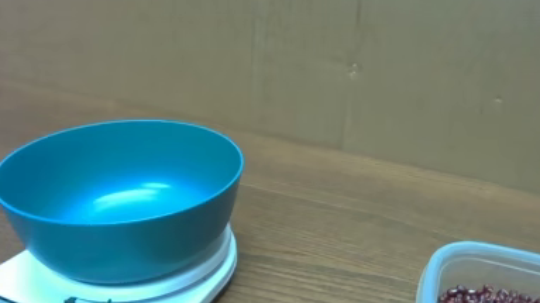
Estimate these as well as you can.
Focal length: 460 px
**Question:** Work out how far the teal-blue bowl at column 120, row 198 is from point column 481, row 6. Answer in cm.
**Answer:** approx. 44.2 cm

**Question:** closer one? point column 337, row 130 / the teal-blue bowl at column 120, row 198
**Answer:** the teal-blue bowl at column 120, row 198

**Question:** Can you tell how far the brown cardboard wall at column 456, row 38 is from the camera, in cm?
**Answer:** approx. 53.5 cm

**Question:** How far does point column 262, row 272 lie from the point of view of this shot, in cm?
**Answer:** approx. 39.8 cm

**Question:** how far apart point column 152, row 11 and the brown cardboard wall at column 456, row 38
Answer in cm.
**Answer:** approx. 43.7 cm

**Question:** Could you check which is nearer to the camera, point column 157, row 24 or point column 43, row 203?
**Answer:** point column 43, row 203

